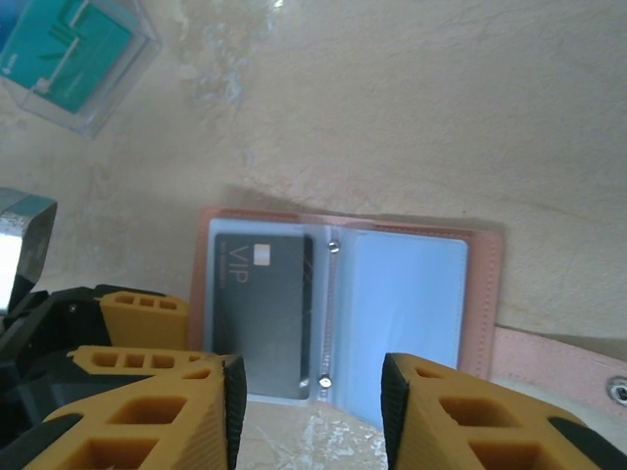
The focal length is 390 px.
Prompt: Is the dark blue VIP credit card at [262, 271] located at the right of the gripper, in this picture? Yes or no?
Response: no

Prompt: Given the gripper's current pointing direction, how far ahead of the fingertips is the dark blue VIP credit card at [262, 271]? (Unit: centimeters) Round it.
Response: Something like 10 cm.

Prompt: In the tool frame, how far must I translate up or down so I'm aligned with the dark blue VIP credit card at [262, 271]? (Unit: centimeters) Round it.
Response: Move the gripper 4 cm down.

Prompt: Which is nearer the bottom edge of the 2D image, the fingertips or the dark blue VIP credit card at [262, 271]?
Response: The fingertips are closer to the bottom edge than the dark blue VIP credit card at [262, 271].

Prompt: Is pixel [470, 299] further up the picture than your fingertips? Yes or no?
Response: Yes.

